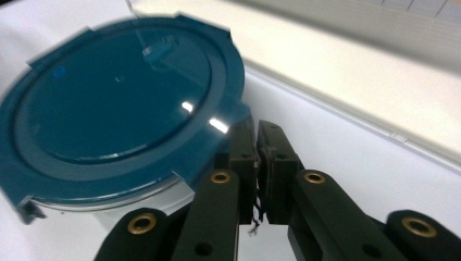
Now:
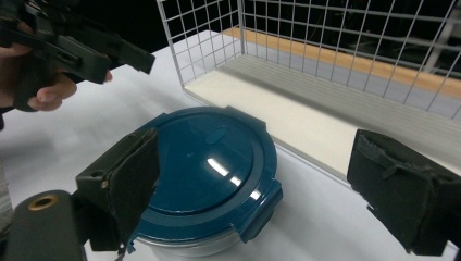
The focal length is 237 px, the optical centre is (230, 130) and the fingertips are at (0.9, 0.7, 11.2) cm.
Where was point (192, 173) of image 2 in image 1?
[120, 104]
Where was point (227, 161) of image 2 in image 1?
[172, 85]
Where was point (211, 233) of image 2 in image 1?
[144, 186]
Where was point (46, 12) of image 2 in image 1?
out of view
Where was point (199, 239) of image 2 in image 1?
[126, 196]
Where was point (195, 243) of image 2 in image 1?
[119, 201]
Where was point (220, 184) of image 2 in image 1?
[160, 116]
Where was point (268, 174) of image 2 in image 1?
[231, 97]
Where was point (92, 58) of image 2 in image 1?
out of view
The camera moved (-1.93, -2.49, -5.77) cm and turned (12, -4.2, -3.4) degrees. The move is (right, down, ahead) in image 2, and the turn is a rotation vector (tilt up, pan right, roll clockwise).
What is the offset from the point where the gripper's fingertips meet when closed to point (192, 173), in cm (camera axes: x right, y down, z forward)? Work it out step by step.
Same point in image 1: (120, 104)
Lens distortion: small
Corrected for the turn = (120, 104) rotated by (-12, 4.2, 3.4) degrees = (141, 148)
Parallax in x = 141 - 192 = -51 px
Pixels from centre = 141 - 230 = -89 px
Depth = (focal length * move right - pixels from centre * move ahead) / parallax = (237 * (-1.93) - (-89) * (-5.77)) / (-51) = (-457.41 - 513.53) / (-51) = -970.94 / (-51) = 19.0 cm
Right of the camera = (x - centre x) * depth / focal length = (192 - 230) * 19.0 / 237 = -3.0 cm
Down from the camera = (y - centre y) * depth / focal length = (173 - 130) * 19.0 / 237 = 3.4 cm
From the fingertips = (right, down, depth) - fingertips = (-3.0, 3.4, 19.0) - (0.9, 0.7, 11.2) = (-3.9, 2.7, 7.8) cm
If I closed now, would that point be between the fingertips? no
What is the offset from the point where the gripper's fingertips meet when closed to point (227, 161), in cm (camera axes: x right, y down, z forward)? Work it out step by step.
Same point in image 1: (172, 85)
Lens distortion: small
Corrected for the turn = (172, 85) rotated by (-12, 4.2, 3.4) degrees = (192, 133)
Parallax in x = 192 - 227 = -35 px
Pixels from centre = 192 - 230 = -38 px
Depth = (focal length * move right - pixels from centre * move ahead) / parallax = (237 * (-1.93) - (-38) * (-5.77)) / (-35) = (-457.41 - 219.26) / (-35) = -676.67 / (-35) = 19.3 cm
Right of the camera = (x - centre x) * depth / focal length = (227 - 230) * 19.3 / 237 = -0.2 cm
Down from the camera = (y - centre y) * depth / focal length = (161 - 130) * 19.3 / 237 = 2.5 cm
From the fingertips = (right, down, depth) - fingertips = (-0.2, 2.5, 19.3) - (0.9, 0.7, 11.2) = (-1.1, 1.8, 8.1) cm
If I closed now, would that point be between the fingertips? no
